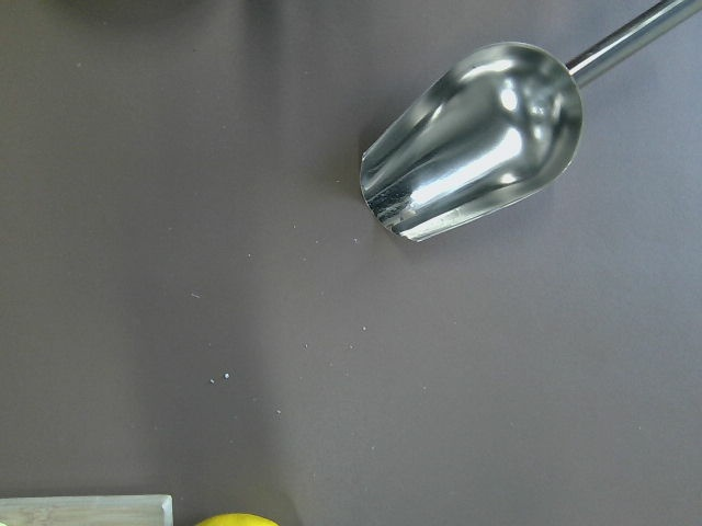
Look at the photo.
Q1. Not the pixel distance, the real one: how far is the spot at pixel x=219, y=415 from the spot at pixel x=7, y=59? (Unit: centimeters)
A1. Close to 28.3 centimeters.

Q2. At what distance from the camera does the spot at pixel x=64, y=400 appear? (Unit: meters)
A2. 0.353 meters from the camera.

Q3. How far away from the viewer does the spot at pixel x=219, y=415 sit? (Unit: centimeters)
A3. Estimated at 35.9 centimeters.

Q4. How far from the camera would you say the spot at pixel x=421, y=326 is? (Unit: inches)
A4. Roughly 14.3 inches from the viewpoint.

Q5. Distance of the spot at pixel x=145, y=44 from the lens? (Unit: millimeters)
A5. 345 millimeters or so.

